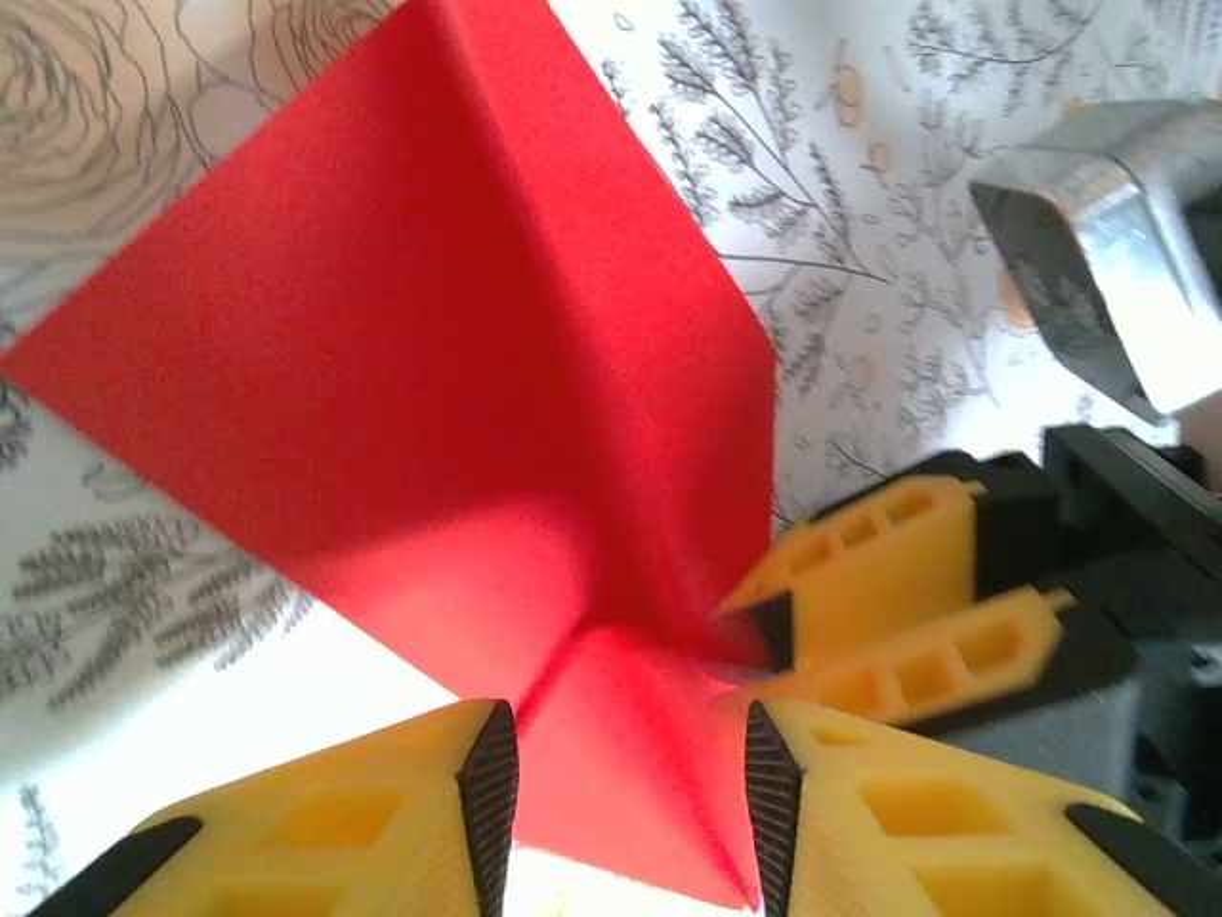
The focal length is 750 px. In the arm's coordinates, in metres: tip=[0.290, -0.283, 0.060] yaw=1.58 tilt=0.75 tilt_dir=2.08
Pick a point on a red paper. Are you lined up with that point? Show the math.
Red paper: pixel (434, 348)
Going straight down, the gripper lands at: (465, 638)
Offset right in the image ≈ -0.006 m
Offset up in the image ≈ 0.049 m
Image right, in the arm's axes = (cos(yaw), sin(yaw)) = (cos(1.58), sin(1.58)) = (-0.009, 1.000)
Image up, in the arm's axes = (-sin(yaw), cos(yaw)) = (-1.000, -0.009)
Move = offset right × image right + offset up × image up = -0.006 × (-0.009, 1.000) + 0.049 × (-1.000, -0.009) = (-0.049, -0.006) m
Goal = tip + move = (0.290, -0.283) + (-0.049, -0.006) = (0.241, -0.289) m
Distance to move = √((-0.049)² + (-0.006)²) = 0.049 m
Lined up (within 0.02 m)? 0.049 ≥ 0.02, so no
